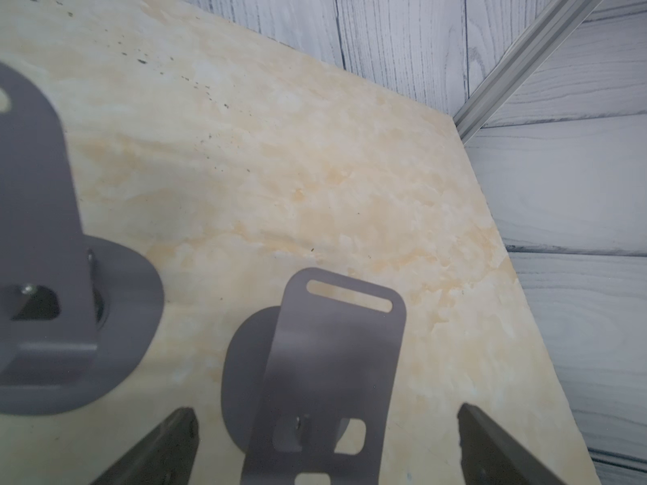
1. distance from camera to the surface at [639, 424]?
22.9 centimeters.
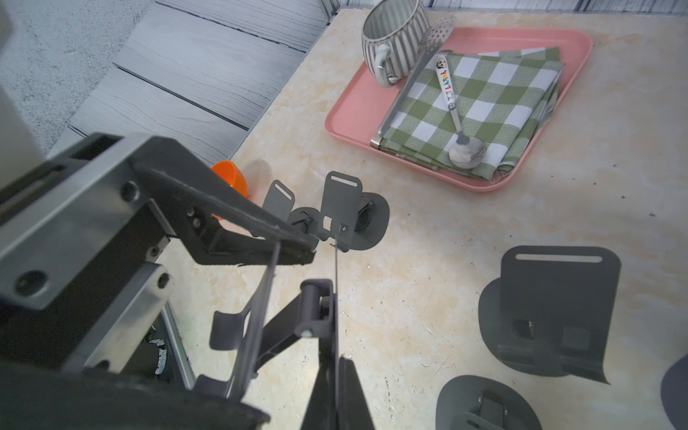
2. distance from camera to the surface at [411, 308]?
27.4 centimeters.
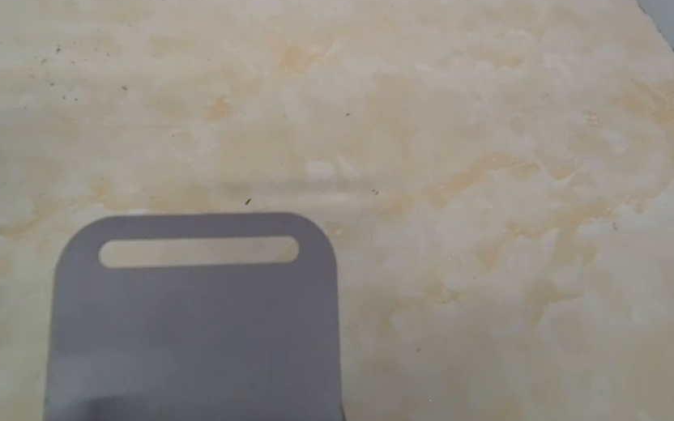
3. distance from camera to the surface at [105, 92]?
23.0 centimeters.
